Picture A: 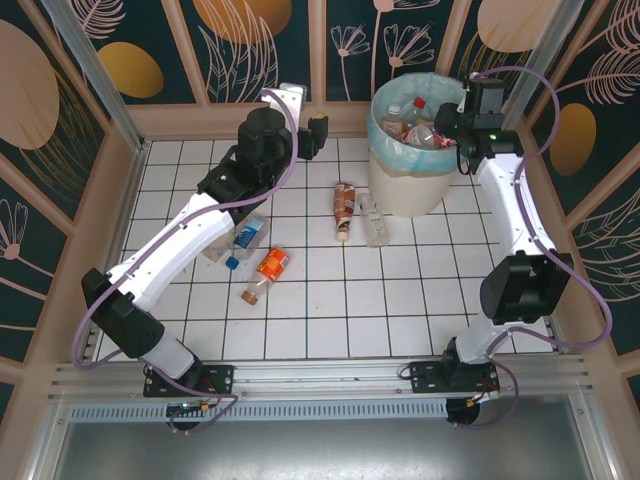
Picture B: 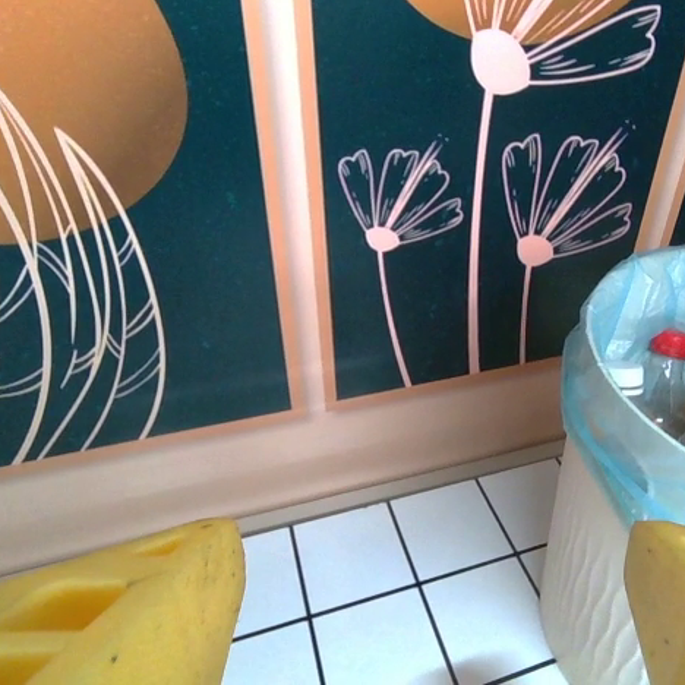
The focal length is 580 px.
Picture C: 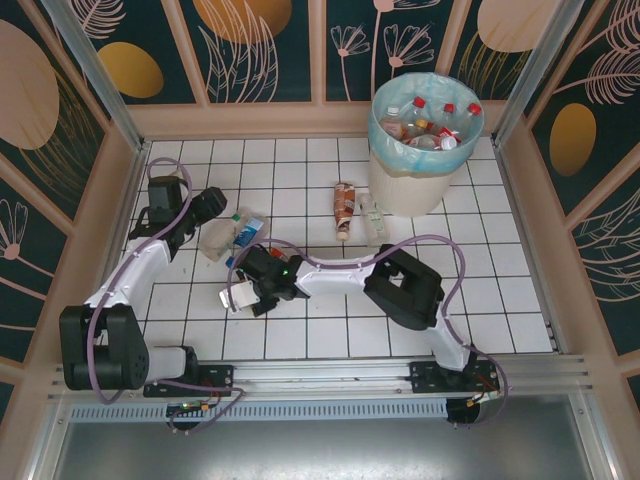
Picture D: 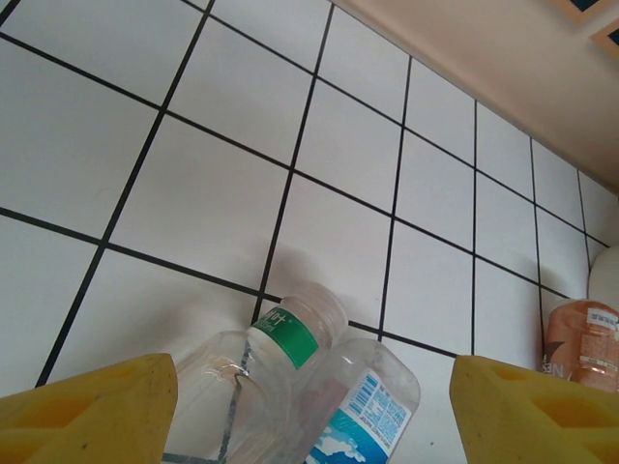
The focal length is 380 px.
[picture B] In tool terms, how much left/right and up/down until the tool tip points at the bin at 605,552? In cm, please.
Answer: Right: 10.7 centimetres, down: 20.3 centimetres.
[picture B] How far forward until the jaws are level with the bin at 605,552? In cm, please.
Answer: About 18.9 centimetres.
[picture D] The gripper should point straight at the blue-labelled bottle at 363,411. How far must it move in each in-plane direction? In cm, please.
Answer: Right: 2.8 centimetres, down: 10.2 centimetres.
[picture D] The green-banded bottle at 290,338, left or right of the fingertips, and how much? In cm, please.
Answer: Left: 1.1 centimetres.
